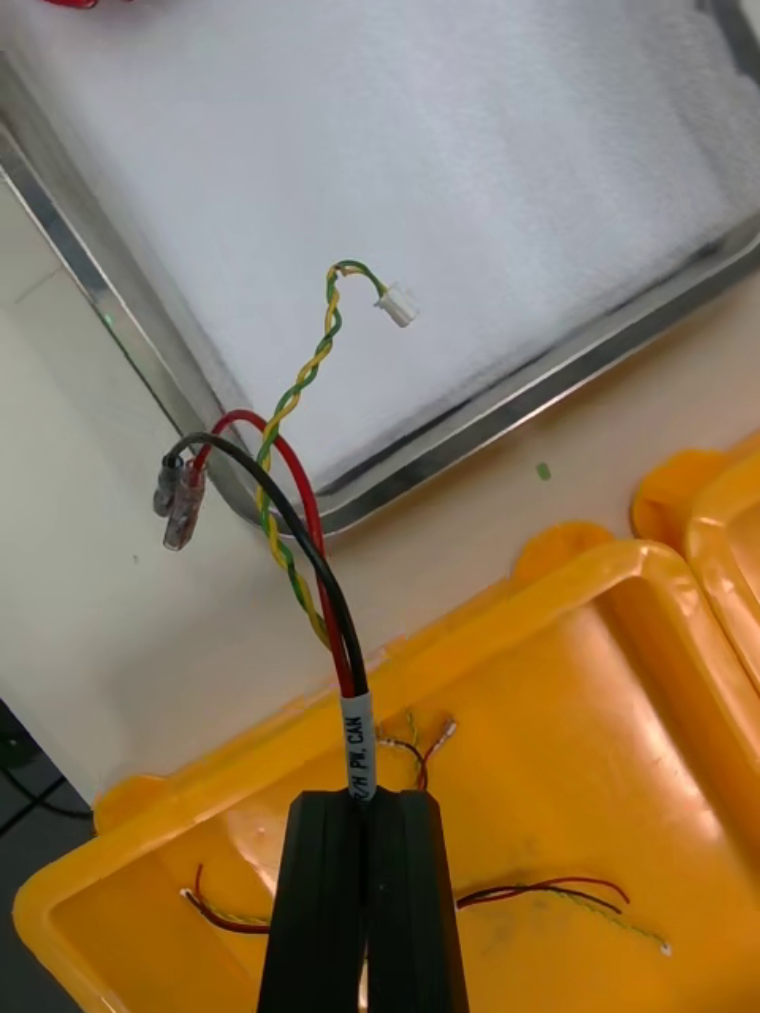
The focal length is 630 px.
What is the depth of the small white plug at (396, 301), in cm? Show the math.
Actual size ≈ 1.7 cm
Opposite edges: (385, 292), (415, 317)
Size in the image = sqrt((415 - 385)^2 + (317 - 292)^2) = 39 px
Depth = focal length * actual size / size in the image = 630 * 1.7 / 39 = 27.5 cm
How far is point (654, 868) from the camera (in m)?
0.321
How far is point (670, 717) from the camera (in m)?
0.305
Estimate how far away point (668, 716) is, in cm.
30.4
